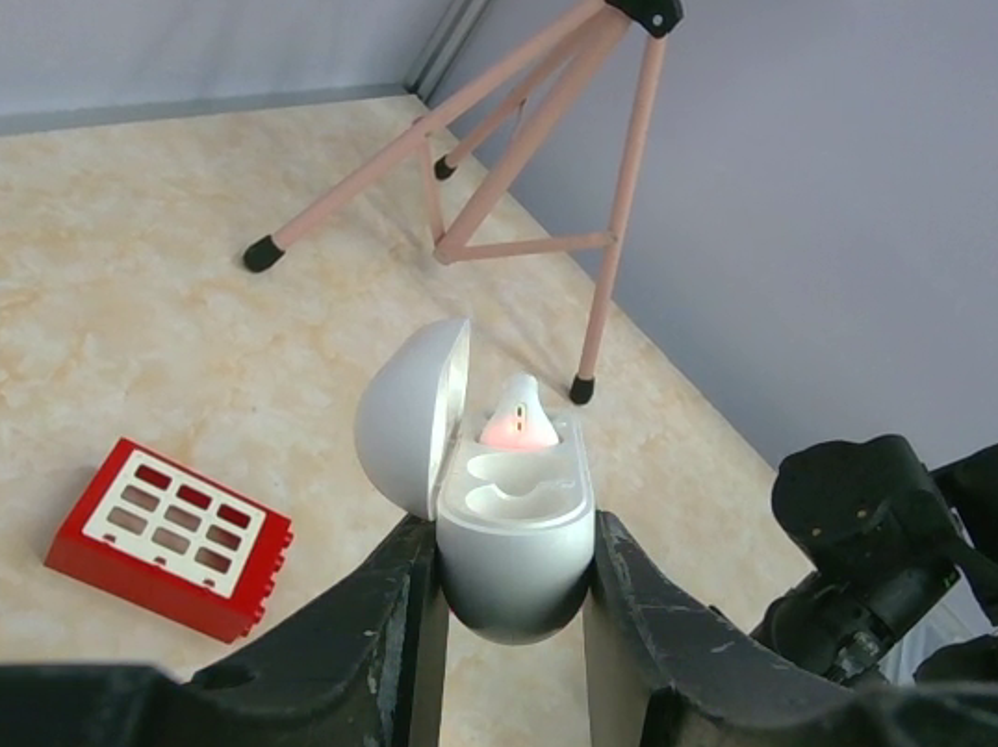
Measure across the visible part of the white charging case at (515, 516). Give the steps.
Real span: about 5.0 cm
Opposite edges: (406, 343), (576, 613)
Span in pixels = sqrt((576 - 406)^2 + (613 - 343)^2) = 319 px
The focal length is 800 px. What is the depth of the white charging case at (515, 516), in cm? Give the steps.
Distance from the camera = focal length * real span / span in pixels = 800 * 5.0 / 319 = 12.5 cm
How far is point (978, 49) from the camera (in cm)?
68.6
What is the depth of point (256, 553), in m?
0.41
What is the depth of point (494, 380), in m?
0.66
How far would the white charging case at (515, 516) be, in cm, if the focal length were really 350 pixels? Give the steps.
Distance from the camera = focal length * real span / span in pixels = 350 * 5.0 / 319 = 5.5 cm
